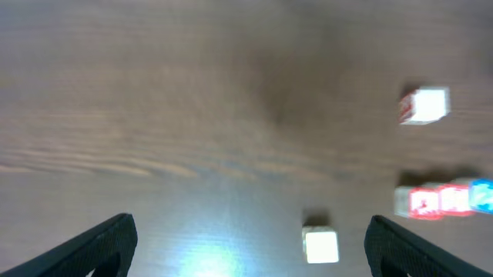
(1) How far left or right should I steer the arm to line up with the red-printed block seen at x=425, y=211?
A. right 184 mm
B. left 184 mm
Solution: A.
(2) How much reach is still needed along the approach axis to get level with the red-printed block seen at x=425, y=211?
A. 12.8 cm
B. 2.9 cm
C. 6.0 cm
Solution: A.
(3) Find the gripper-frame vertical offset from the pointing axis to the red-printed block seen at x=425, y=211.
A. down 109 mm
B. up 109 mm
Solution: A.
